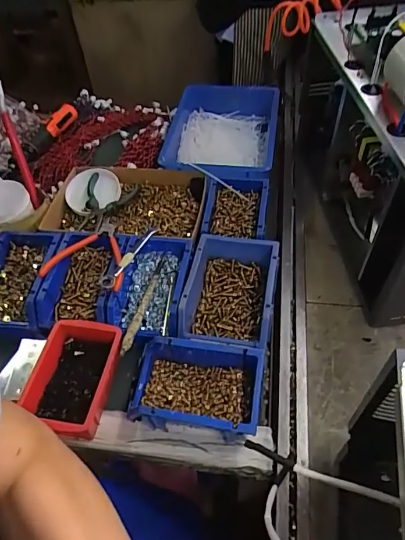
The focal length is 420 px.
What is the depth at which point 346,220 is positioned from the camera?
75.7cm

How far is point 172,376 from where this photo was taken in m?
0.555

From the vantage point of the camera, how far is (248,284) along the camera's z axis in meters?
0.642

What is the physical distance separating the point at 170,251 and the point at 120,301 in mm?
113

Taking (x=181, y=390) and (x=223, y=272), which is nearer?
(x=181, y=390)

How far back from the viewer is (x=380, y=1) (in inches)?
27.55

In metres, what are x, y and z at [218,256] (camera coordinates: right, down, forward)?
(0.025, -0.022, 0.659)

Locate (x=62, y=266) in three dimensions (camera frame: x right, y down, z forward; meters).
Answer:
(-0.213, -0.006, 0.639)

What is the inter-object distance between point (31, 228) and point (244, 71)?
2.752ft

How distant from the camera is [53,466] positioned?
0.278 m

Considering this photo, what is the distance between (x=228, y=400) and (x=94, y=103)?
0.831 meters

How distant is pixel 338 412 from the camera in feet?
1.847

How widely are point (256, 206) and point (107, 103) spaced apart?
0.541 metres

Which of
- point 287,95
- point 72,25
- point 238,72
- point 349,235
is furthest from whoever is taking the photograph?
point 72,25

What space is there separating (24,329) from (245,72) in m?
0.981

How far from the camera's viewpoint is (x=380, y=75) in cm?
58.7

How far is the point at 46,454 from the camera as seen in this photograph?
280 mm

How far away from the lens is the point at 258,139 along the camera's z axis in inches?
35.36

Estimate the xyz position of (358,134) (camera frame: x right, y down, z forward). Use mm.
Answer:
(233, -203, 628)

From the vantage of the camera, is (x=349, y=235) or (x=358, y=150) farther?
(x=349, y=235)

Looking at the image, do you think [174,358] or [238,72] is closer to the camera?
[174,358]

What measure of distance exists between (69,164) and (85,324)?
0.421 meters

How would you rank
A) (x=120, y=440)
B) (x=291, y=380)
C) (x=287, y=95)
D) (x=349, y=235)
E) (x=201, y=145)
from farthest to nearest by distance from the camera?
1. (x=287, y=95)
2. (x=201, y=145)
3. (x=349, y=235)
4. (x=291, y=380)
5. (x=120, y=440)
